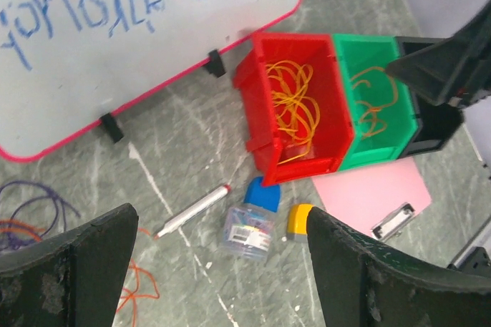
Which side of the gripper, left or right, faces away from the blue lid in the camera image?
Answer: Left
Would shoving the whiteboard @ (43,62) leftward bring it closer to the middle of the picture?
Answer: No
Suppose the blue lid stays put and the gripper edges right from the camera's view. Does the gap between them shrink?
Answer: Yes
